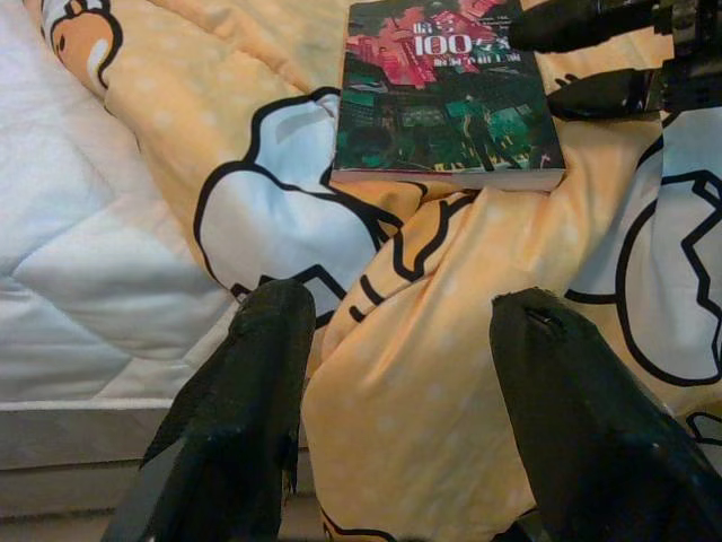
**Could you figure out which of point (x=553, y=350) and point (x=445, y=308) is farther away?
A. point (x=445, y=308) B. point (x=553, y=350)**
A

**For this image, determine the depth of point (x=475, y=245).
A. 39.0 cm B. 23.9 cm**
B

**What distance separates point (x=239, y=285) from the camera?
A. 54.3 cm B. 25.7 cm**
B

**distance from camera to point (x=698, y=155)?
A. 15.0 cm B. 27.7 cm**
B

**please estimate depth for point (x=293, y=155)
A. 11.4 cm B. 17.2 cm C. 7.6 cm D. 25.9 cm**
D

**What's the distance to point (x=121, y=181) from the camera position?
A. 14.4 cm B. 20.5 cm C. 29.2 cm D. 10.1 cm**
C

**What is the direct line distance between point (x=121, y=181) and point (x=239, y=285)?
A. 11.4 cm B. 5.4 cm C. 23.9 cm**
A

